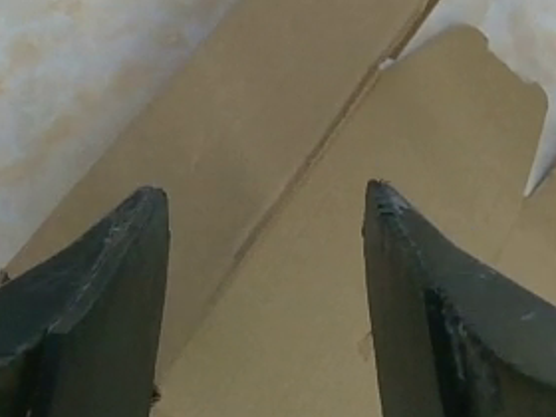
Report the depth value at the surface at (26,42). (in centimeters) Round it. 30
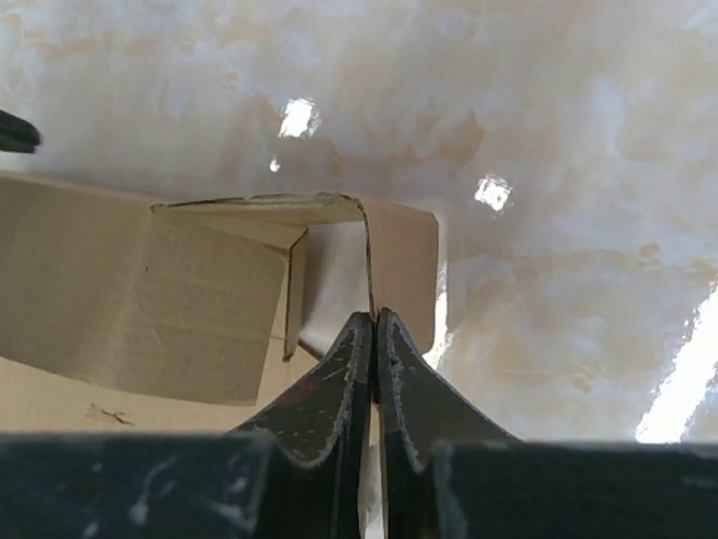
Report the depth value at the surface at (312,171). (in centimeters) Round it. 24
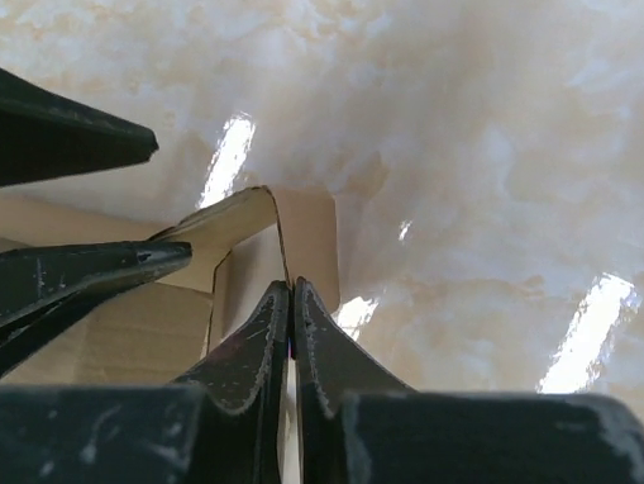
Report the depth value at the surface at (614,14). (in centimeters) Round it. 18
